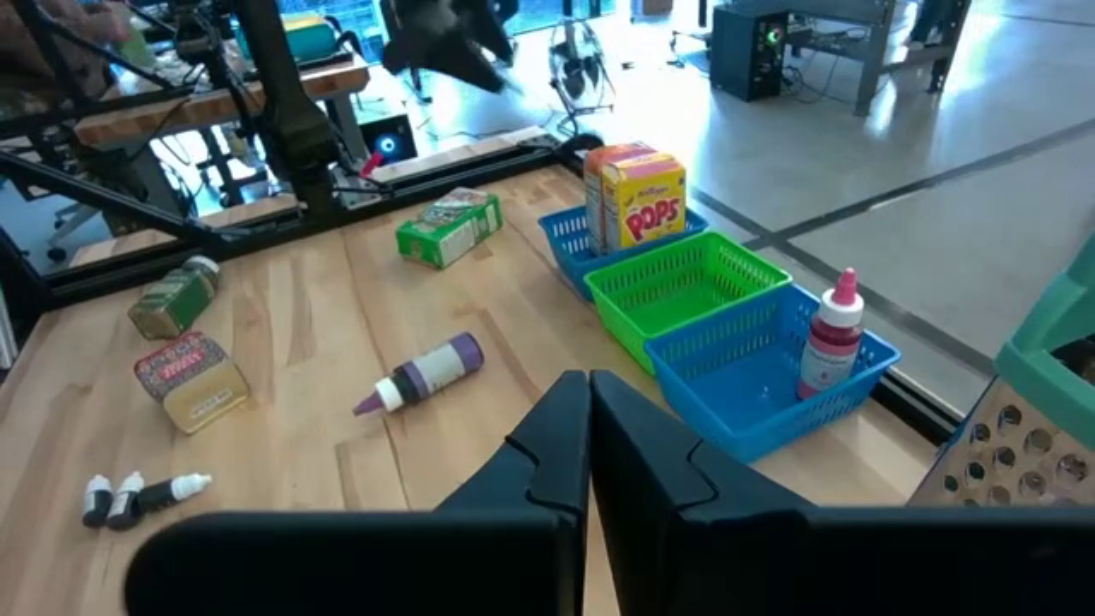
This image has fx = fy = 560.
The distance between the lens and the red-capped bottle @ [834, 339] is 39.1 cm.
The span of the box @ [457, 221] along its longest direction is 13.7 cm.
